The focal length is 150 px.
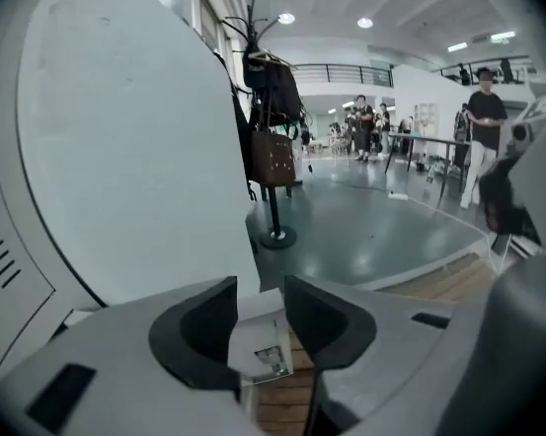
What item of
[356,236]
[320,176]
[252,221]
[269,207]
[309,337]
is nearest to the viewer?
[309,337]

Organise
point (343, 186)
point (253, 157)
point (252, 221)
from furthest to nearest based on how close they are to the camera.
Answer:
point (343, 186) > point (252, 221) > point (253, 157)

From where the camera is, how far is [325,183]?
7.134ft

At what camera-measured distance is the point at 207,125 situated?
0.243 meters

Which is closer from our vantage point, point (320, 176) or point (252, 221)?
point (252, 221)

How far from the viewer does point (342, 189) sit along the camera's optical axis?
1909 millimetres

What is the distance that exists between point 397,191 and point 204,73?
7.489 feet

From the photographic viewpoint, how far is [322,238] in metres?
1.131

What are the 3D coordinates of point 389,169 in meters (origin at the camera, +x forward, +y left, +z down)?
(2.544, -2.403, -0.945)

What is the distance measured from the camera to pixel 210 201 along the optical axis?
0.269m

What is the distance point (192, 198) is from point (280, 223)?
1192mm

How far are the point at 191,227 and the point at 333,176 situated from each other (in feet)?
8.787

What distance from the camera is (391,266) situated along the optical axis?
789mm

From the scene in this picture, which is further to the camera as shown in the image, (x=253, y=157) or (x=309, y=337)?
(x=253, y=157)

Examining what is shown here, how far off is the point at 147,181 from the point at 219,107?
11.49 inches

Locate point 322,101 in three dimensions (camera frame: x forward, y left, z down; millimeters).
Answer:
(4460, -1918, -4293)

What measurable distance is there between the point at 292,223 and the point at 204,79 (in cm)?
123.9

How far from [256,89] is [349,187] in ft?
5.711

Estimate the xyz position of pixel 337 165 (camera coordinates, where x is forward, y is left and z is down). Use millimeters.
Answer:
(3155, -1485, -1187)

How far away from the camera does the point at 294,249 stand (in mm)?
1068

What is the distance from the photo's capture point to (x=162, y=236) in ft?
0.476

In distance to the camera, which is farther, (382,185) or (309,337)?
(382,185)

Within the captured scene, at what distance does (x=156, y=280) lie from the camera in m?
0.131
